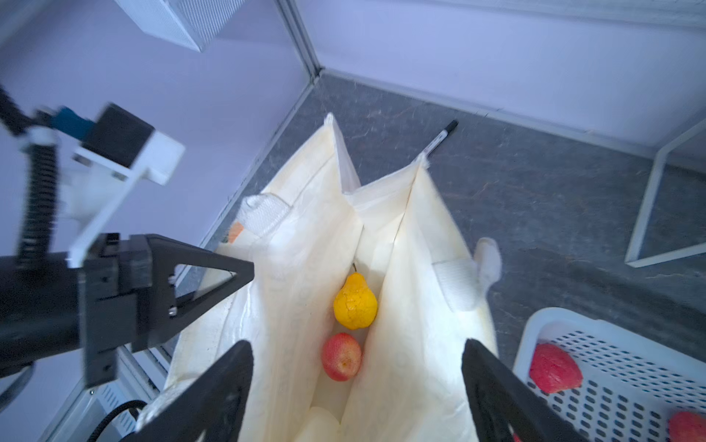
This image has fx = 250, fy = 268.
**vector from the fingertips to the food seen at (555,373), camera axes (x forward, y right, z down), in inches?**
(8.1, 9.5, 5.2)

